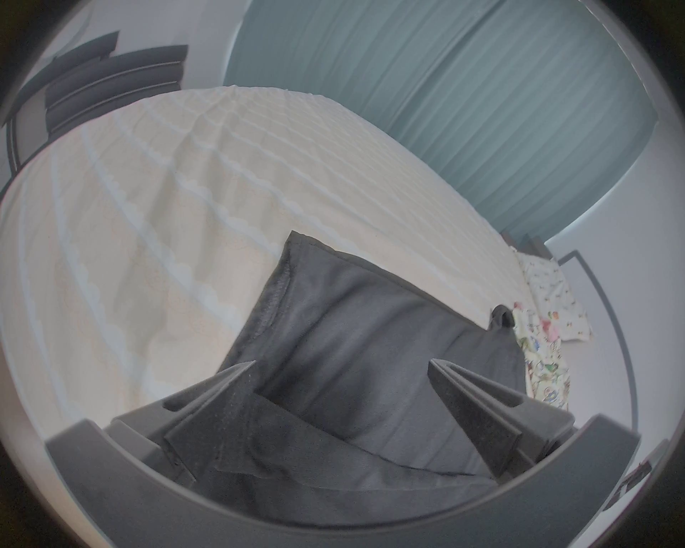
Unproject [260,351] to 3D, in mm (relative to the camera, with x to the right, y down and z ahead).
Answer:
(-60, 57, 124)

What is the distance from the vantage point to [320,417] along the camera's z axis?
120 millimetres

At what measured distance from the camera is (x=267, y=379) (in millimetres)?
119

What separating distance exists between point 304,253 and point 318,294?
45 millimetres

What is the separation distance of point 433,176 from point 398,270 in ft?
2.78

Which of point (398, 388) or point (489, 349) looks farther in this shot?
point (489, 349)

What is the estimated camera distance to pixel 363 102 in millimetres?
1045

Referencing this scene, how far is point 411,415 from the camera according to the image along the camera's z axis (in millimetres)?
152

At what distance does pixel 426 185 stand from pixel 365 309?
654 mm

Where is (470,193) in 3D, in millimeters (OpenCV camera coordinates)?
(1020, -633, 1214)

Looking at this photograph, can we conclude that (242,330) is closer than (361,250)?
Yes

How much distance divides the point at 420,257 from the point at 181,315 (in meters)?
0.33

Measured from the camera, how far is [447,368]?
77mm

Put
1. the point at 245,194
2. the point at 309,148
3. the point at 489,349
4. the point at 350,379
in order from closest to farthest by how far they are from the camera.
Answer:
the point at 350,379 → the point at 245,194 → the point at 489,349 → the point at 309,148

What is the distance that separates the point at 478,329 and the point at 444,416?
193 mm

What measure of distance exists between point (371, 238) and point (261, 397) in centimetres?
23.5

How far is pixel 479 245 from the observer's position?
1.907 feet

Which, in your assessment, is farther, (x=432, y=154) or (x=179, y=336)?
(x=432, y=154)

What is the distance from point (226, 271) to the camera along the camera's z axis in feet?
0.48

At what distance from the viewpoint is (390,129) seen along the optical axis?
3.692 ft

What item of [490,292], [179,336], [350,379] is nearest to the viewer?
[179,336]

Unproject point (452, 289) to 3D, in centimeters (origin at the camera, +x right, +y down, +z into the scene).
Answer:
(20.7, 2.9, 31.5)

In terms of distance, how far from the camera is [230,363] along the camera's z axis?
0.364 ft
